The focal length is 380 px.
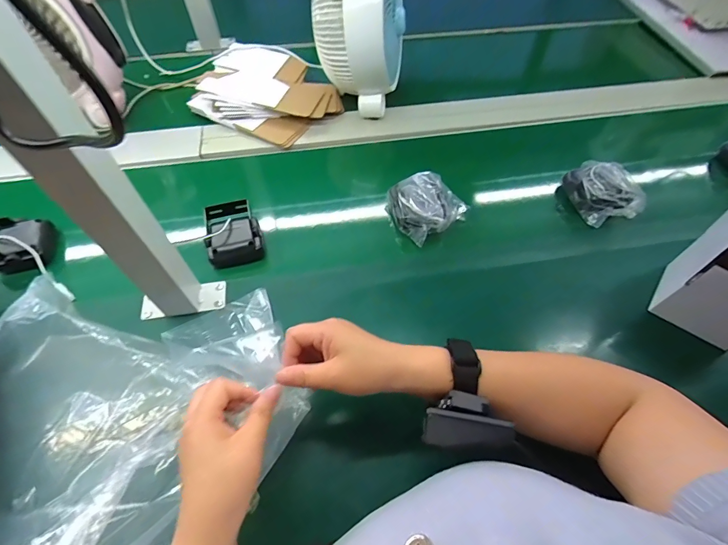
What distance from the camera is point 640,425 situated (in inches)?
11.58

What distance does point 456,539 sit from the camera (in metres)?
0.23

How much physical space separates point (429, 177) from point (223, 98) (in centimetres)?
38.4

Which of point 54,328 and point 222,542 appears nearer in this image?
point 222,542

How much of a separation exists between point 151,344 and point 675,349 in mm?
607

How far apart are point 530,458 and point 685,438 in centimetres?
10.9

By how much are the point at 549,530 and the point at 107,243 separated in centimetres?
39.9

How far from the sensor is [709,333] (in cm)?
42.5

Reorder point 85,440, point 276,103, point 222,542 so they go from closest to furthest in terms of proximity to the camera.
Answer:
point 222,542 < point 85,440 < point 276,103

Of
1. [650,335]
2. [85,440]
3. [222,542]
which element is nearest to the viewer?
[222,542]

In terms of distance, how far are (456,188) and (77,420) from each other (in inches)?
35.78

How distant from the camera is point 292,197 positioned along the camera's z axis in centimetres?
128.3

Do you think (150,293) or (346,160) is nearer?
(150,293)

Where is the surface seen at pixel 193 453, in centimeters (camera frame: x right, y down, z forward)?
(-12.5, 13.3, 27.5)

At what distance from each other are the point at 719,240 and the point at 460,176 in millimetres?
628

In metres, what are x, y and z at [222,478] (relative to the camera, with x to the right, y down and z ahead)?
(-0.099, 0.144, 0.262)

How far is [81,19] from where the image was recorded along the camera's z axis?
1.813ft

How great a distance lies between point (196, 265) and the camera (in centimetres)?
50.4

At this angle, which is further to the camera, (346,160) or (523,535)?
(346,160)

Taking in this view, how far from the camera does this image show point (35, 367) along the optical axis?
1.329 ft

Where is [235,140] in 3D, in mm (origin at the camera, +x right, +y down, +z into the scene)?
(-221, -226, 643)

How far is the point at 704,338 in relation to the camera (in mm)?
433

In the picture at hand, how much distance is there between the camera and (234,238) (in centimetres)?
50.7
